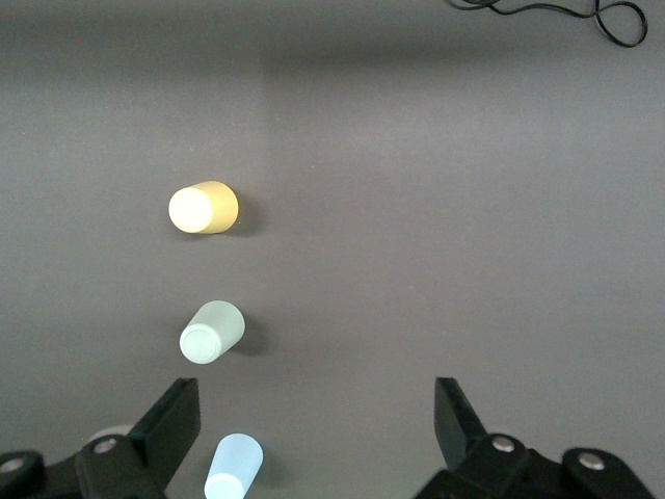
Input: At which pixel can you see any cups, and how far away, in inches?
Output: (213,332), 21 inches
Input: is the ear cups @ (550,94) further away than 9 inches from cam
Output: not in this picture
